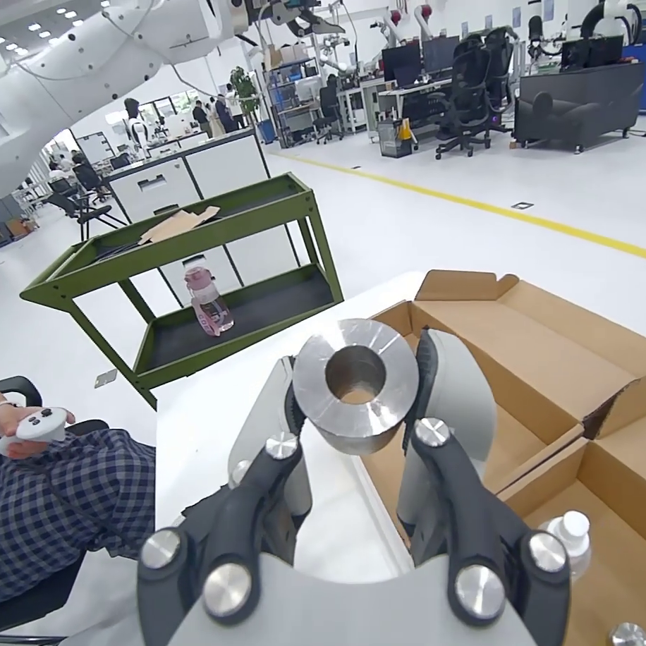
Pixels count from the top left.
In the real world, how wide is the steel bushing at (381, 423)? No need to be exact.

4 centimetres.

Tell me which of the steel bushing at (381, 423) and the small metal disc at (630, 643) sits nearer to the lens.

The steel bushing.

